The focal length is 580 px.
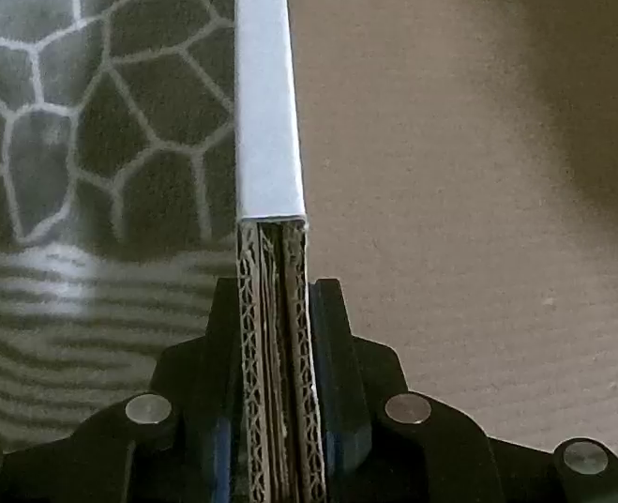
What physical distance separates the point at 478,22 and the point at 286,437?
15.0cm

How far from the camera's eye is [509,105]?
16.2 centimetres

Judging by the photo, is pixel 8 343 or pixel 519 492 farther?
pixel 8 343

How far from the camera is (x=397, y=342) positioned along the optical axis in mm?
134

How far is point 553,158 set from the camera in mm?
157

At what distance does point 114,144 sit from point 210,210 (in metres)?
0.033

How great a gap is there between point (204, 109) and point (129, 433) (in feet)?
0.340

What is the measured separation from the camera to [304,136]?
152mm

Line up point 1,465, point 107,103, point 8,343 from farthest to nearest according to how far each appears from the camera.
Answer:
point 107,103, point 8,343, point 1,465

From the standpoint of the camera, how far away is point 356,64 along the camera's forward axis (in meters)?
0.162

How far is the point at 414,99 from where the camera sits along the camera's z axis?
15.9 centimetres

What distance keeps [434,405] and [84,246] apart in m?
0.095

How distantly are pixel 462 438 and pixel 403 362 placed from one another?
5.6cm

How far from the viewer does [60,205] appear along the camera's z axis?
14.1cm

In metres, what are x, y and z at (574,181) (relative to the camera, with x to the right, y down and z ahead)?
(0.077, -0.018, 0.155)

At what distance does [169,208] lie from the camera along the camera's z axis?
0.144 metres

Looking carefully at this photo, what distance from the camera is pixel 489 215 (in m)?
0.148

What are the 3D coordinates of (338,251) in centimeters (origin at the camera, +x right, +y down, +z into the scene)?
(0.7, 0.0, 14.1)

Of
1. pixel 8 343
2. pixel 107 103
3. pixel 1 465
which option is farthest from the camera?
pixel 107 103

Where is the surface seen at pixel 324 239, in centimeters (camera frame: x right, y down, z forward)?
(0.4, -0.3, 14.2)

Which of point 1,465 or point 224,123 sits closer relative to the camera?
point 1,465

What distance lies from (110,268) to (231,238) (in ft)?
0.101

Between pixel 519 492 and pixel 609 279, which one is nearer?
pixel 519 492
